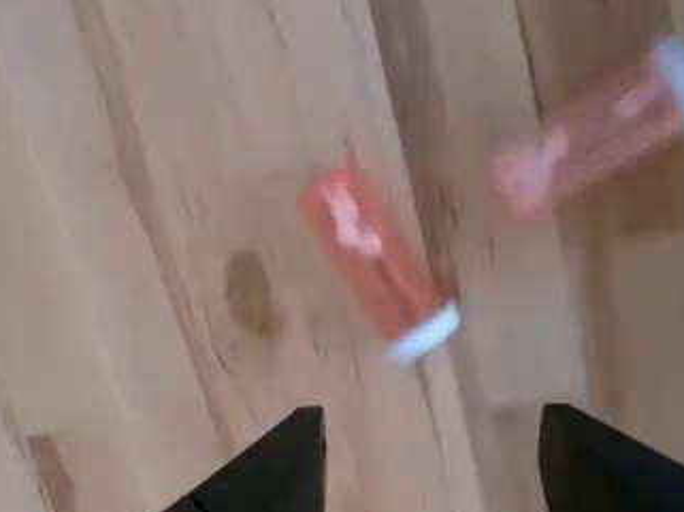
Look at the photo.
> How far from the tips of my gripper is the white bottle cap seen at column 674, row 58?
156 mm
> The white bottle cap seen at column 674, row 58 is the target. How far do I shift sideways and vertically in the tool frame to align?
right: 78 mm; up: 55 mm
